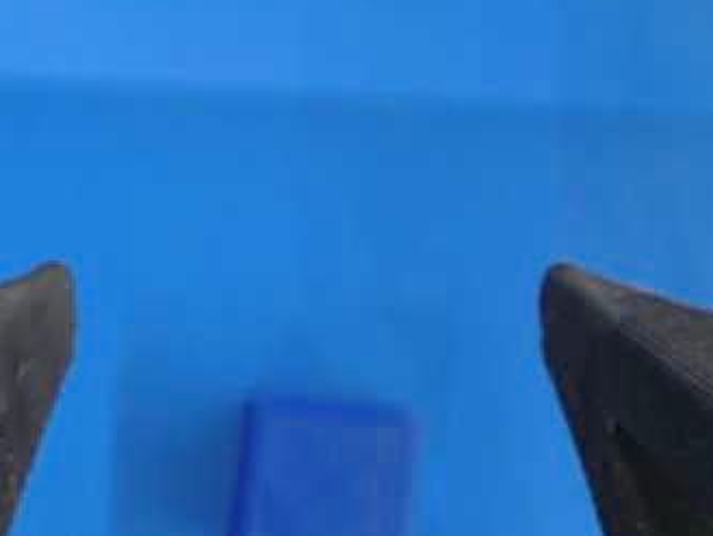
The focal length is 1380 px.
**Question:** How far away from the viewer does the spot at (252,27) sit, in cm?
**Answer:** 34.8 centimetres.

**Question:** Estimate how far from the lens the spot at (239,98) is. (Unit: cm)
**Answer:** 34.7 centimetres.

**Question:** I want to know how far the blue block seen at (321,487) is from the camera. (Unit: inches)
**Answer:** 12.2 inches.

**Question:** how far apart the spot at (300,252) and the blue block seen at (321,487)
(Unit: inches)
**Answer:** 2.5 inches.

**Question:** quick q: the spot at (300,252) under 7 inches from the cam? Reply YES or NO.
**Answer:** NO.

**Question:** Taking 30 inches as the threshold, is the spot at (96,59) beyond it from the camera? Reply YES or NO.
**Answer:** NO.

